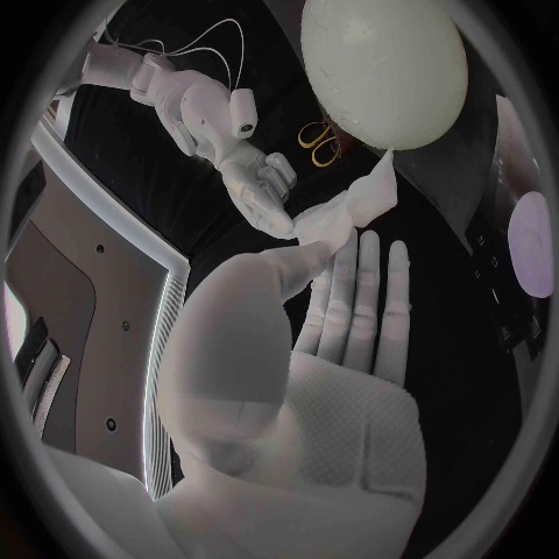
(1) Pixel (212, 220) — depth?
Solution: 131.2 centimeters.
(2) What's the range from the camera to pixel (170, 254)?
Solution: 138.4 centimeters.
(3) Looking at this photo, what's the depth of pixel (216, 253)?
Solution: 127.7 centimeters.
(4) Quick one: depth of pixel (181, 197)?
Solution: 110.6 centimeters.
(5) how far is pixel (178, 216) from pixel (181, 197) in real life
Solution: 16.8 centimeters.
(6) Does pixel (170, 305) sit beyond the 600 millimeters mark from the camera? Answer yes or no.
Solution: Yes.
